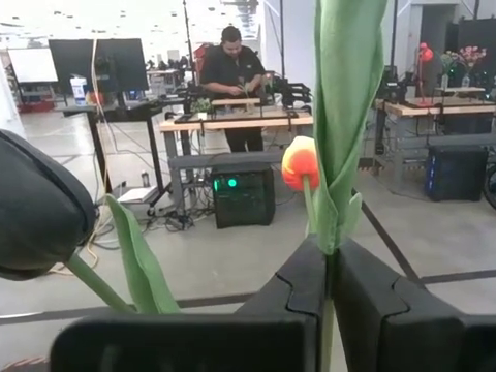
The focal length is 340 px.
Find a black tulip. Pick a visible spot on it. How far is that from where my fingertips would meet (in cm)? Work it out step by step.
Where the fingertips would meet: pixel (326, 244), depth ≈ 10.9 cm
Black tulip: pixel (20, 202), depth ≈ 9.2 cm
Ahead = object depth − fingertip depth = 9.2 − 10.9 = -1.7 cm
Right of the fingertips ≈ -8.6 cm
Down from the fingertips ≈ -1.4 cm
Straight-line distance = √(ahead² + right² + down²) = √((-1.7)² + (-8.6)² + (-1.4)²) = 8.9 cm
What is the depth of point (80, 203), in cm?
10.4
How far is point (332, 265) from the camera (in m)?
0.09
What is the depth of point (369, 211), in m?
3.01
